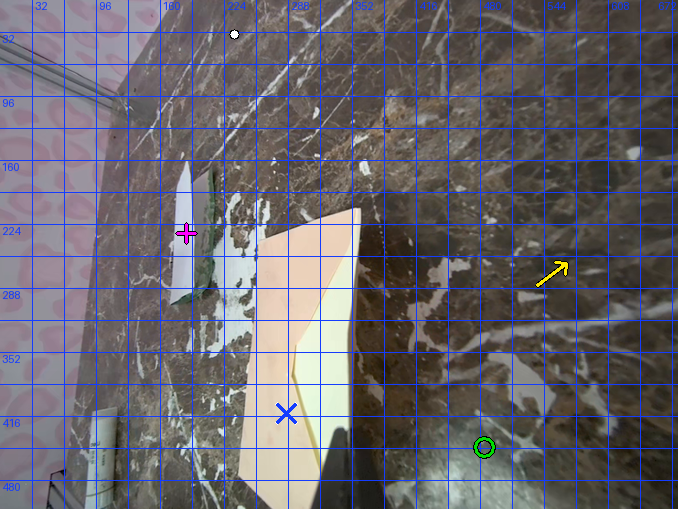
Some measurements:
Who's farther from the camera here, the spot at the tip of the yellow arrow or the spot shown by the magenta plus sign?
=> The spot shown by the magenta plus sign, by depth.
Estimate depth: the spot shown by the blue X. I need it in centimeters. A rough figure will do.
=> The camera is 18 cm from the spot shown by the blue X.
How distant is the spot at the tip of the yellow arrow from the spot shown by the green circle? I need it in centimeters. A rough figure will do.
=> I get 8 cm.
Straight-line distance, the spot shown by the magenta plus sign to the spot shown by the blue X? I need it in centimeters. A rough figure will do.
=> Best guess: 20 cm.
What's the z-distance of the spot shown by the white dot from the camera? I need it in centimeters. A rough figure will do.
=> Roughly 32 cm.
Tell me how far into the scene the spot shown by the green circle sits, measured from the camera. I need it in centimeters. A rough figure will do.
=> Approximately 12 cm.
